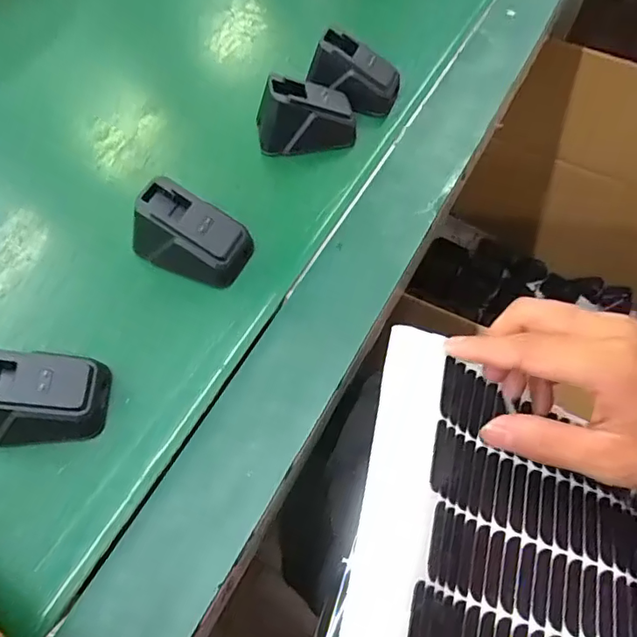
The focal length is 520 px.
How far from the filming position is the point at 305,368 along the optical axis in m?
0.30

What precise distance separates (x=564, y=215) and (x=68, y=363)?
84.7cm

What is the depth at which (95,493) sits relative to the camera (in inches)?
10.01

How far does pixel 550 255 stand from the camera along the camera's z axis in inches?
37.50

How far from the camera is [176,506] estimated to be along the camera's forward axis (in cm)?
24.1

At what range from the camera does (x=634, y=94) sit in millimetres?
677

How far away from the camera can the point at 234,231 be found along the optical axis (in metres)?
0.31

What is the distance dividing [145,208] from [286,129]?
118 millimetres

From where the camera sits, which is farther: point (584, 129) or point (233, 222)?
point (584, 129)

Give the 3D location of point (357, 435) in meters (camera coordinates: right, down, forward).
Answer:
(0.025, 0.075, 0.334)

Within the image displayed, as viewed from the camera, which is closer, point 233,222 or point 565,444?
point 565,444

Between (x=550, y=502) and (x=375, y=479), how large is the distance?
10.2 cm

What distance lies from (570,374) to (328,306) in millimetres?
138

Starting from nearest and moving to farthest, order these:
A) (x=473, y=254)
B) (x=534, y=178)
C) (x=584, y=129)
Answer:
1. (x=584, y=129)
2. (x=534, y=178)
3. (x=473, y=254)

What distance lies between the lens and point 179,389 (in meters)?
0.28

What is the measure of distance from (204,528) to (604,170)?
31.44 inches

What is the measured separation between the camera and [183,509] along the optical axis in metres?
0.24

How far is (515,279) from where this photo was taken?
979 millimetres

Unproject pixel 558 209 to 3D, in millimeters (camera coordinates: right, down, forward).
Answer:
(406, -184, 880)

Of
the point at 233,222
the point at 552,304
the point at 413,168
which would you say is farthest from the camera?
the point at 413,168

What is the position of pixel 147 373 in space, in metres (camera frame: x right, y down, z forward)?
(-0.094, 0.030, 0.287)

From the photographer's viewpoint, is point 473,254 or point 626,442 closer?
point 626,442

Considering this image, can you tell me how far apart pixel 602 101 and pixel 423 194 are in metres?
0.51
